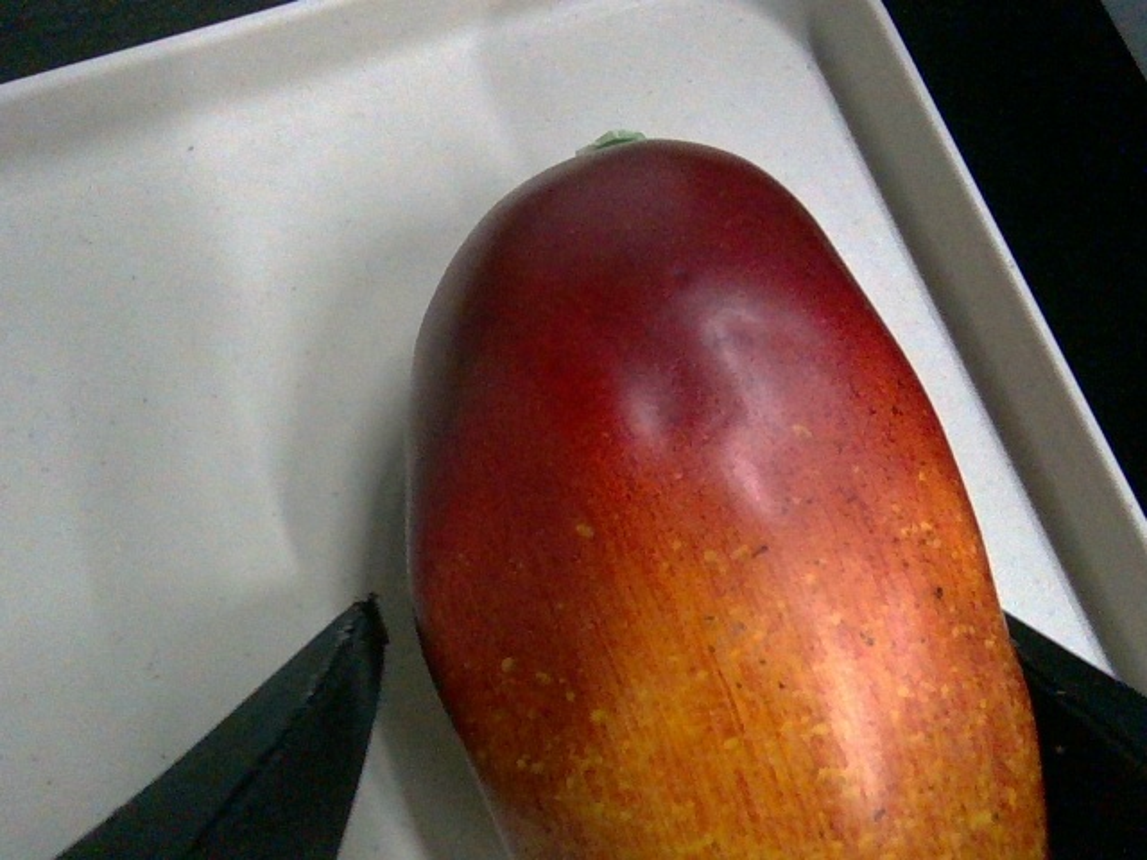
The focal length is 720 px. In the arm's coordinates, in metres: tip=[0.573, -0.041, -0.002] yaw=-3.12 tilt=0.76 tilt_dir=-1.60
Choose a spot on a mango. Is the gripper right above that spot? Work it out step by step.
Mango: at (717, 536)
Where the gripper would land: (654, 608)
Error right in the image: about 0.002 m
Error up in the image: about 0.006 m
Image right, in the arm's axes = (cos(yaw), sin(yaw)) = (cos(-3.12), sin(-3.12)) = (-1.000, -0.022)
Image up, in the arm's axes = (-sin(yaw), cos(yaw)) = (0.022, -1.000)
Move = error right * image right + error up * image up = 0.002 * (-1.000, -0.022) + 0.006 * (0.022, -1.000) = (-0.002, -0.006) m
Goal = tip + move = (0.573, -0.041) + (-0.002, -0.006) = (0.571, -0.047) m
Length of the move = sqrt((-0.002)^2 + (-0.006)^2) = 0.006 m
Lined up (within 0.02 m)? 0.006 < 0.02, so yes
